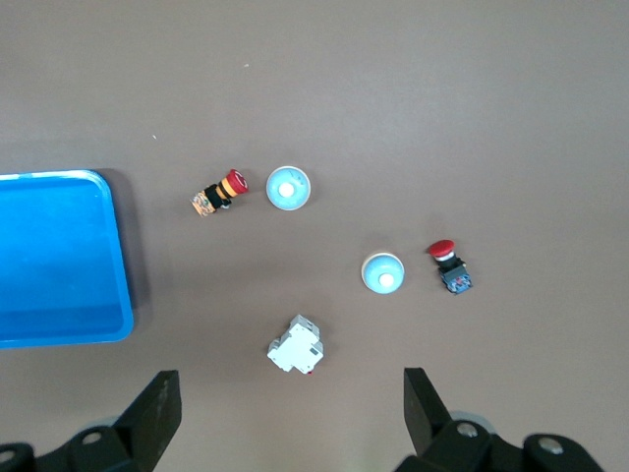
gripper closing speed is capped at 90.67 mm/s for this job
Report the depth value at the white circuit breaker seen at column 295, row 349. (in millimeters)
Answer:
about 579 mm
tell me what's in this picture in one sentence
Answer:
a gripper's black fingers reach in over a plain grey surface with a blue tray, two round light blue pieces, a white blocky part and two small parts with red ends.
What depth does the camera see the bells seen at column 289, row 188 at (millimeters)?
Answer:
about 525 mm
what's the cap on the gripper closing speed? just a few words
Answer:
90.67 mm/s
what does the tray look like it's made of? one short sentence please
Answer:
it looks like it's made of plastic.
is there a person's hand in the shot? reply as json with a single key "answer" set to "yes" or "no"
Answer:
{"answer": "no"}
